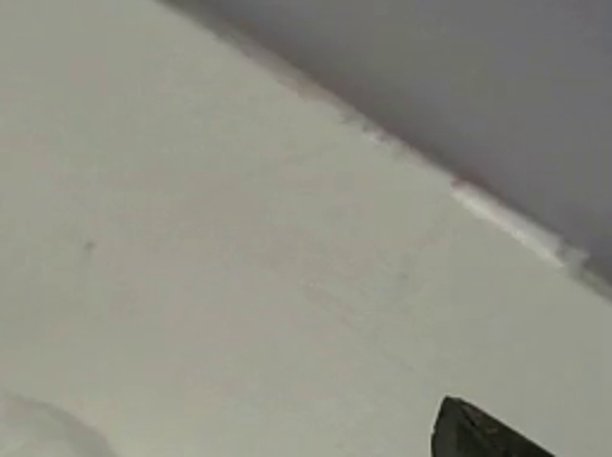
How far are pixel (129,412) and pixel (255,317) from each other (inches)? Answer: 3.4 in.
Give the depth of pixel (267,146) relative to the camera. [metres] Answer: 0.555 m.
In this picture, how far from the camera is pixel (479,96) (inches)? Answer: 21.3 in.
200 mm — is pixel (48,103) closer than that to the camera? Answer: Nope.
